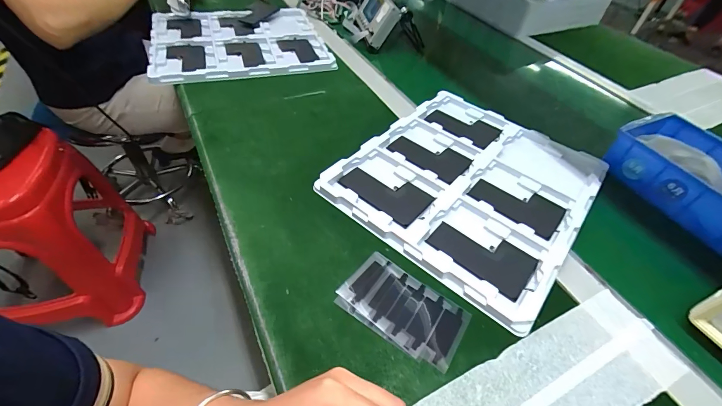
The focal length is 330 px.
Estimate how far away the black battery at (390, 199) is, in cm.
42.0
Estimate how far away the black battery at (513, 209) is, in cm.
42.1
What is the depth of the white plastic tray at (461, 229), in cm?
44.3
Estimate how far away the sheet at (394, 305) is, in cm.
32.1
